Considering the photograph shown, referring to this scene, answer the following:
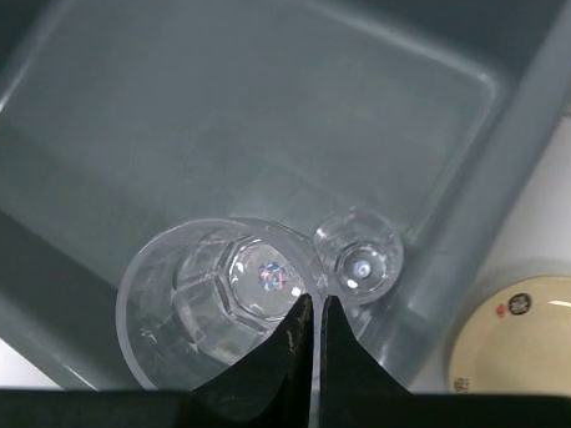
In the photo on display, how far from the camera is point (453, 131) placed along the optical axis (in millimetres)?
382

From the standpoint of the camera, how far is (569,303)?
12.76 inches

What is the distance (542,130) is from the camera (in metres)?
0.227

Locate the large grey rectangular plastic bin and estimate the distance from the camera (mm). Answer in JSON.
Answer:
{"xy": [242, 96], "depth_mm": 446}

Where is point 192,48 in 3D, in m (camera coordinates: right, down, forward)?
(-0.085, -0.154, 0.475)

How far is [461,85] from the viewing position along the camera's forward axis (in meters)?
0.389

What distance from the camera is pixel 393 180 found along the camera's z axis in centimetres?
38.5

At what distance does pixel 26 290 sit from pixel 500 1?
36.1 cm

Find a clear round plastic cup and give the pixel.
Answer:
[222,302]

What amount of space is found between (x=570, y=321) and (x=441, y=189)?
134 mm

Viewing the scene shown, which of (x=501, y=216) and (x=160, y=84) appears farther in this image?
(x=160, y=84)

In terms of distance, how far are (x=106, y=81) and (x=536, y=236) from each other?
41.1 cm

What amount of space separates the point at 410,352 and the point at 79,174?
36.8cm

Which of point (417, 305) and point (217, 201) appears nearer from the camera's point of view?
point (417, 305)

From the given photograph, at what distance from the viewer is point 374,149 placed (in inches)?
15.61

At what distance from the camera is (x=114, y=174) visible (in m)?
0.463

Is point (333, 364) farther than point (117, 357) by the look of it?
No

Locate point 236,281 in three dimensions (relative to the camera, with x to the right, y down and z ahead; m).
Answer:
(-0.021, 0.030, 0.218)

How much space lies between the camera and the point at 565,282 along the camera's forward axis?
1.063ft
